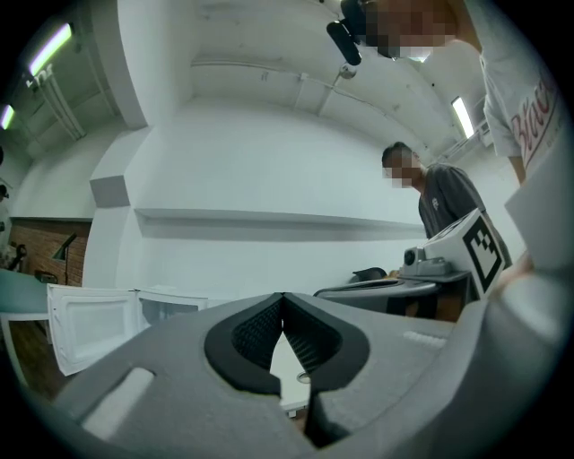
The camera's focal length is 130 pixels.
Pixel <163, 196> or pixel <392, 257>, which one's closer?
1) pixel <392, 257>
2) pixel <163, 196>
Answer: 2)
Please report the distance between the lens and pixel <199, 248>.
1) 38.7 cm
2) 79.7 cm
Answer: 2)
how much deeper in the frame is pixel <395, 255> than pixel <317, 198>
1) 9.6 cm
2) 24.0 cm
3) 15.2 cm
Answer: 2)
Does pixel <175, 191> fall at a range of less than 200 cm from the camera?
1) No
2) Yes
Answer: 2)
depth of pixel <345, 192>
1) 232.7 cm
2) 108.9 cm
3) 497.3 cm
4) 1062.8 cm
Answer: 2)
What's the distance between pixel <395, 255> and pixel <163, 196>?
1) 399.8 cm
2) 755.3 cm
3) 112.0 cm
4) 211.6 cm
Answer: 4)
